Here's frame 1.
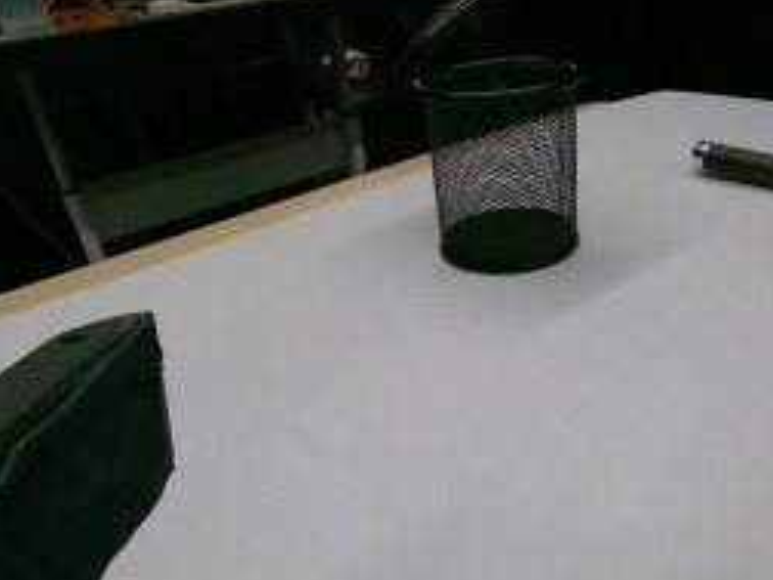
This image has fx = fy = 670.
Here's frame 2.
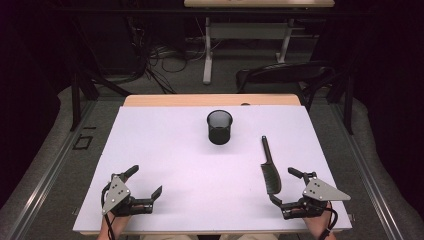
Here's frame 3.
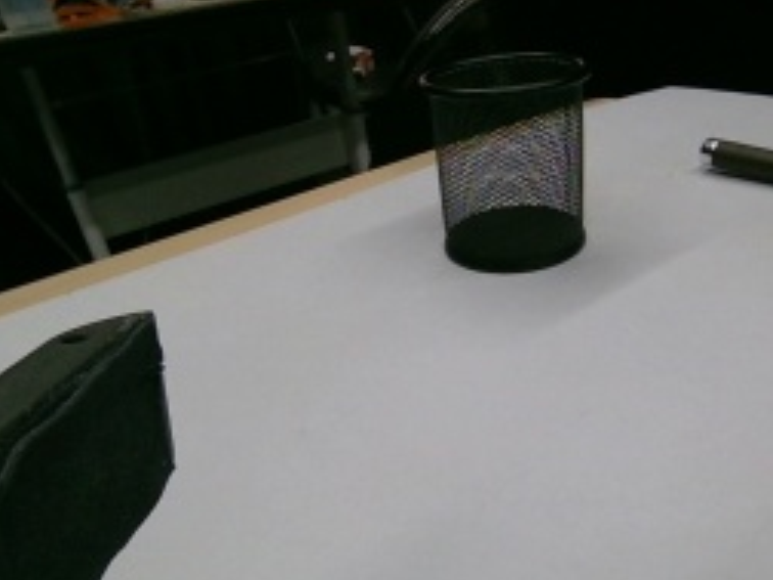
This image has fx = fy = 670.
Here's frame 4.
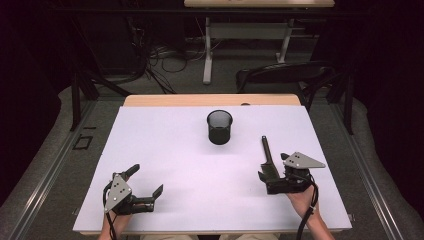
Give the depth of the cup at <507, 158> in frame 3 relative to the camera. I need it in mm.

~338 mm.

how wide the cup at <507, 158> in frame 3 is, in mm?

~77 mm.

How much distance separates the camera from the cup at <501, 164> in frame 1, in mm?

~343 mm.

